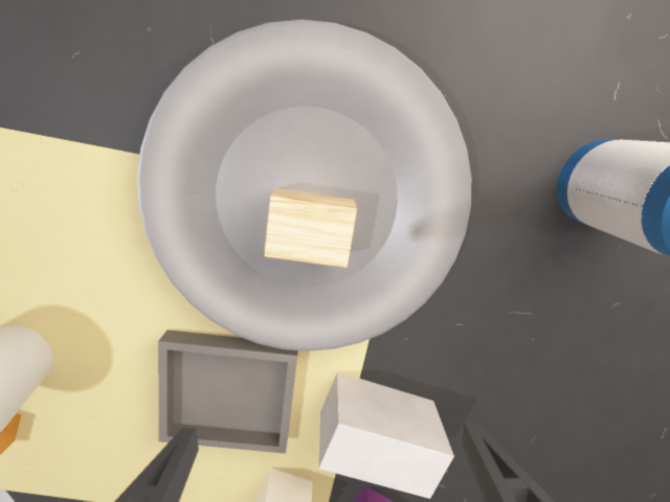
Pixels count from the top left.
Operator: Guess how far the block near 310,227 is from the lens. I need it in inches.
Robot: 11.0
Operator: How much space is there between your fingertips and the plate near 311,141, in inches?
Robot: 8.5
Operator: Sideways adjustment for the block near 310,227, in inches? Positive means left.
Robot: +0.5
